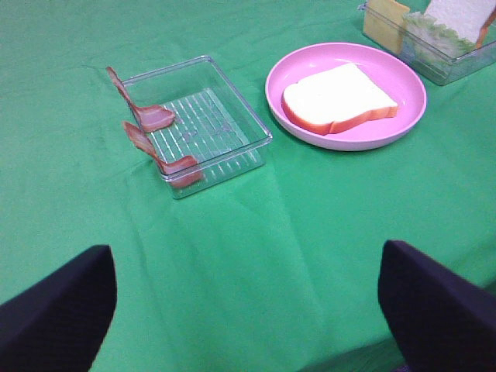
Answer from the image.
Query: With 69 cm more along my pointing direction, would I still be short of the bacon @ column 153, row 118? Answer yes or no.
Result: no
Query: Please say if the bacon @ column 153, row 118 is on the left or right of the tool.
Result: left
